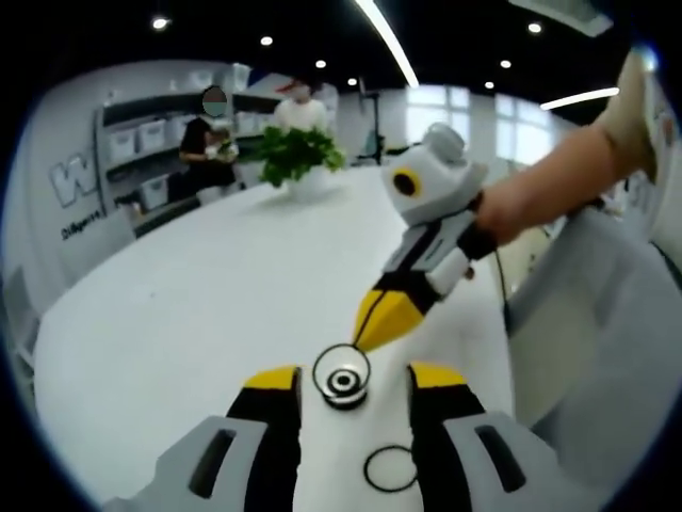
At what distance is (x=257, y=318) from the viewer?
0.282m

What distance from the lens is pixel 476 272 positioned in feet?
1.154

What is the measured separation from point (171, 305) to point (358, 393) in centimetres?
34.5

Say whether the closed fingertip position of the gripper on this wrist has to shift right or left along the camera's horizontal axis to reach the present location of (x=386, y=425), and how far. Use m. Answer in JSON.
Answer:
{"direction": "right", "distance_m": 0.028}

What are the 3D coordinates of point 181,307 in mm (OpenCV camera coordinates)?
(-279, 76, 296)

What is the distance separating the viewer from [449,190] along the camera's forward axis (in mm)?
159

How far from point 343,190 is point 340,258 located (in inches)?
23.70

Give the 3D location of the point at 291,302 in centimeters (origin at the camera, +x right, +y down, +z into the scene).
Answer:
(-8.2, 5.7, 31.1)

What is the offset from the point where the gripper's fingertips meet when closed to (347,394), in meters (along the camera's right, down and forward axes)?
(-0.005, 0.054, 0.054)

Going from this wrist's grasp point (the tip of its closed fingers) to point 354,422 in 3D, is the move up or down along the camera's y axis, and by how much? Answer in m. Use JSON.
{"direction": "down", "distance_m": 0.081}

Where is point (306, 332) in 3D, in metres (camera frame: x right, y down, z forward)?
(-0.052, 0.084, 0.261)

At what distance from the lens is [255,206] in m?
0.818

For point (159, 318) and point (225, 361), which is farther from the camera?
point (159, 318)

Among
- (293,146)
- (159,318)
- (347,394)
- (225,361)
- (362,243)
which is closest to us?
(347,394)

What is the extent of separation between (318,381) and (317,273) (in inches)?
7.90

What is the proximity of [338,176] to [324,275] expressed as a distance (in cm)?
107.4

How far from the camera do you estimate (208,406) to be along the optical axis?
162 millimetres

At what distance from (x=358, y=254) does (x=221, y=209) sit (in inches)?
29.26

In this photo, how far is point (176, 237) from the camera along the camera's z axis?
0.603 meters

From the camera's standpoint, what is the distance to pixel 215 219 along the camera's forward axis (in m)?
0.729

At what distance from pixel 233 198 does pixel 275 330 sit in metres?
1.000

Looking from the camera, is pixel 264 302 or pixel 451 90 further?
pixel 451 90

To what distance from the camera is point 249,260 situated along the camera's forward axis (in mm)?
427

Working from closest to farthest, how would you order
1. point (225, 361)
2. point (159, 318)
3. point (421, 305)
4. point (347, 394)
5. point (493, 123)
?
1. point (421, 305)
2. point (347, 394)
3. point (225, 361)
4. point (159, 318)
5. point (493, 123)

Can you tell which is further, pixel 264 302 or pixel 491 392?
pixel 264 302

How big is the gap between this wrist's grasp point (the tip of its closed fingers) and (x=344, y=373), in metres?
0.083

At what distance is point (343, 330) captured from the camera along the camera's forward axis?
263 millimetres
